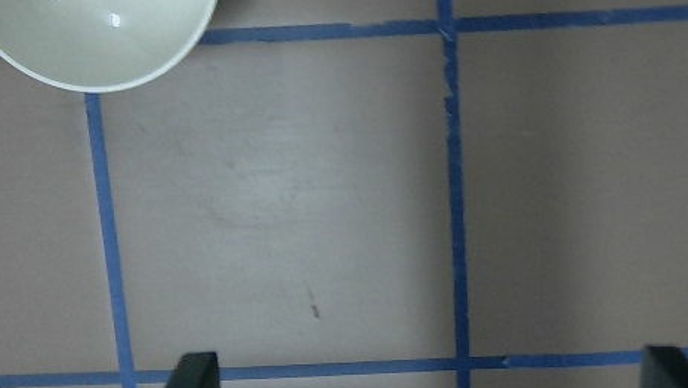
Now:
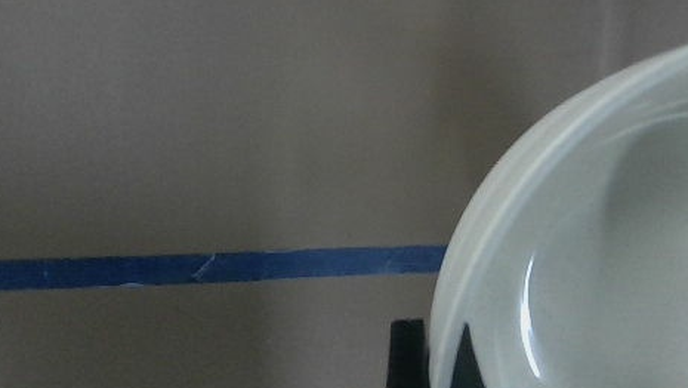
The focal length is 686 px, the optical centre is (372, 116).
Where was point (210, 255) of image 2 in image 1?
[610, 11]
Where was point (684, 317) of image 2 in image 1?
out of view
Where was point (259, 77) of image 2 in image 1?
out of view
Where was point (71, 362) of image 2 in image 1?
[543, 67]
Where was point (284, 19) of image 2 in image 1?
out of view
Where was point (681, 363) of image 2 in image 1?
out of view
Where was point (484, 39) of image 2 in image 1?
out of view
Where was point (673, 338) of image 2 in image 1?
out of view
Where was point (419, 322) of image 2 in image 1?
on the gripper
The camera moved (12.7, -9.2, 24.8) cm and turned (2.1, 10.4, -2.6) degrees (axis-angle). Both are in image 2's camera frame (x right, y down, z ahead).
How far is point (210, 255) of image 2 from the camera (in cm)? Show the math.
Same point in image 1: (610, 11)
Lens distortion: small
Corrected for the turn = (610, 11) rotated by (-2.1, -10.4, 2.6) degrees = (480, 48)
Shift in x = 480 − 210 = 270 px
Pixels from centre = 480 − 372 = 108 px
Depth = (focal length × move right − pixels from centre × move ahead) / shift = (686 × 12.7 − 108 × 24.8) / 270 = (8712.2 − 2678.4) / 270 = 6033.8 / 270 = 22.3 cm
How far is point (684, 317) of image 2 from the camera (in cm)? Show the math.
Same point in image 1: out of view, so can't triangulate
Estimated depth ≈ 20.7 cm
